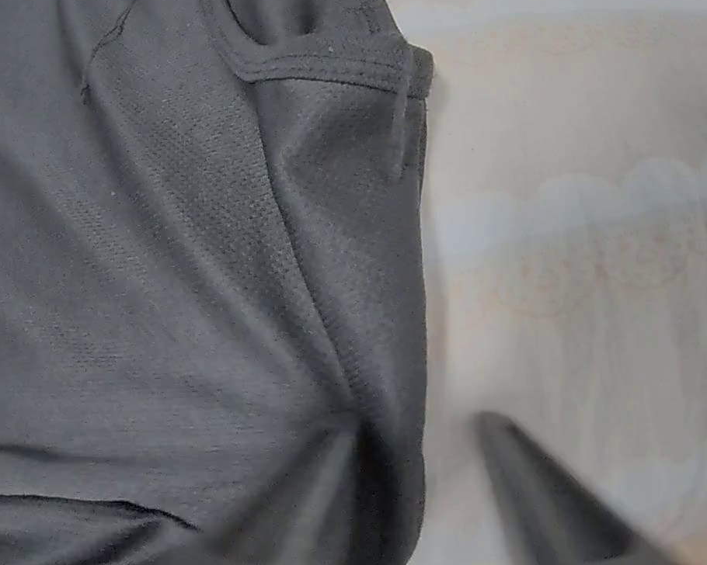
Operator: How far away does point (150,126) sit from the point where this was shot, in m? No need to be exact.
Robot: Around 0.12 meters.
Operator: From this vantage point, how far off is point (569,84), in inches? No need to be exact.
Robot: Around 4 inches.
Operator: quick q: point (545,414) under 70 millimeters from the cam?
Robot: No.
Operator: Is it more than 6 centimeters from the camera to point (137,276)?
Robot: Yes.
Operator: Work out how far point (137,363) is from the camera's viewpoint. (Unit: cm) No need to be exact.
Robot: Around 10 centimeters.
